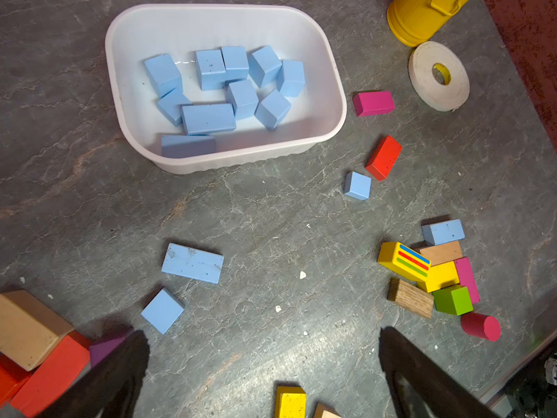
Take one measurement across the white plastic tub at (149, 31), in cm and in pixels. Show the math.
Actual size ≈ 24.5 cm
Edge pixels: (113, 98), (333, 59)
Apparent size = √((333 - 113)² + (98 - 59)²) = 223 px
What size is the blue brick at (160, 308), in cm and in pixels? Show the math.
Actual size ≈ 3.0 cm
Edge pixels: (151, 300), (175, 321)
Apparent size = √((175 - 151)² + (321 - 300)²) = 32 px
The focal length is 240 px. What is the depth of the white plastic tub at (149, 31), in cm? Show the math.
Depth = focal length × actual size / apparent size = 240 × 24.5 / 223 = 26.4 cm
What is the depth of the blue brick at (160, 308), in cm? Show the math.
Depth = focal length × actual size / apparent size = 240 × 3.0 / 32 = 22.5 cm
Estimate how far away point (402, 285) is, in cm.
31.1
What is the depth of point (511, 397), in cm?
33.8
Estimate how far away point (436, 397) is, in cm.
6.5
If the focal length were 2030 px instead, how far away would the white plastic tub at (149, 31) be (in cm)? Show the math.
Depth = focal length × actual size / apparent size = 2030 × 24.5 / 223 = 223.0 cm
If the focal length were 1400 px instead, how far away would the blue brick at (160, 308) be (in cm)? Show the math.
Depth = focal length × actual size / apparent size = 1400 × 3.0 / 32 = 131.2 cm
